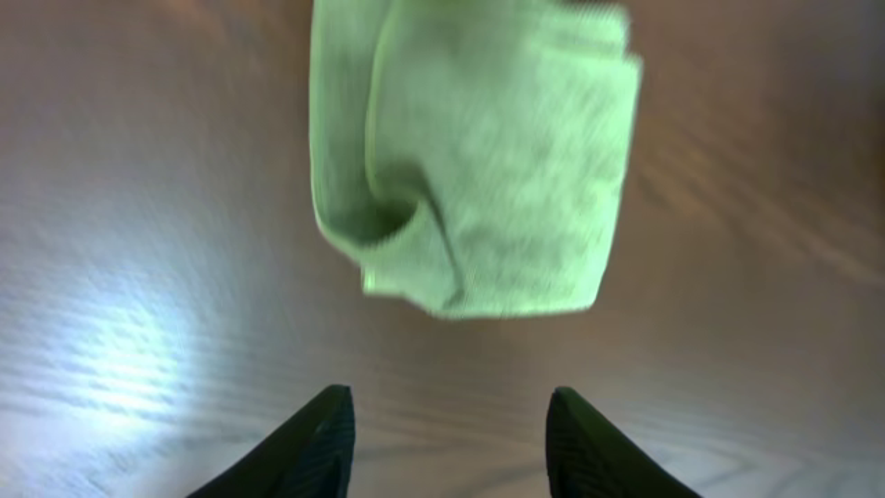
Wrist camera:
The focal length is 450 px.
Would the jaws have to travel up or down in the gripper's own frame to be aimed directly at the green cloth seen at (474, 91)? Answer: up
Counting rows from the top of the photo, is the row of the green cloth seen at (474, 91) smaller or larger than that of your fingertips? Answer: Smaller
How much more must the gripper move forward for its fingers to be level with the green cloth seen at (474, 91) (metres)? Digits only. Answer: 0.157
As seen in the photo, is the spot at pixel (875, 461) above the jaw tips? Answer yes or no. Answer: No
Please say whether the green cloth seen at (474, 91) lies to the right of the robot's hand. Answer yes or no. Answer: Yes
